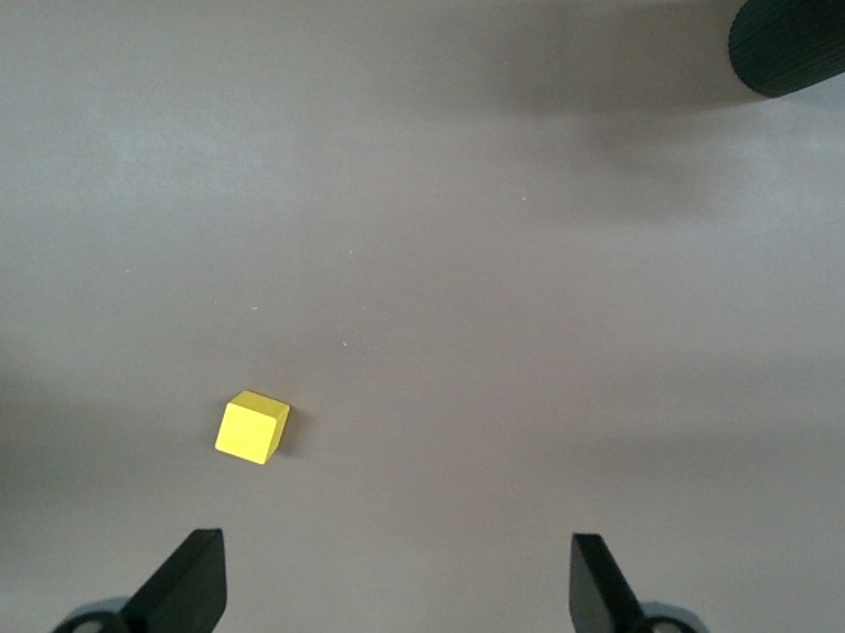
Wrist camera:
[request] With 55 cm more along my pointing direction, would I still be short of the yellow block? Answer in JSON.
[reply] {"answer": false}
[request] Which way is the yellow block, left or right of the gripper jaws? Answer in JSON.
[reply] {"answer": "left"}
